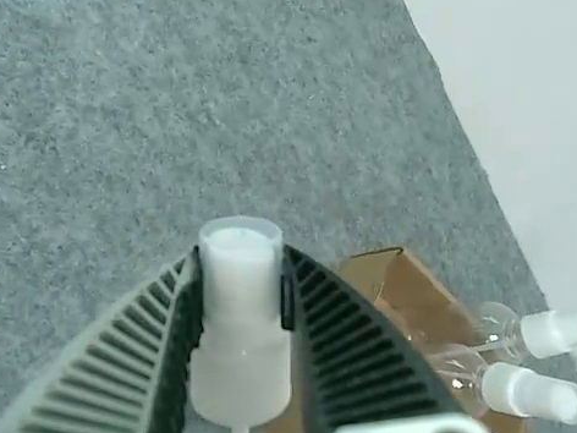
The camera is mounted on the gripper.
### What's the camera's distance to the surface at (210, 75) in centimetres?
33.4

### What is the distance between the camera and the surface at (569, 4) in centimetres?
44.8

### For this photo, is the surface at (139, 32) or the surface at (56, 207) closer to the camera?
surface at (56, 207)

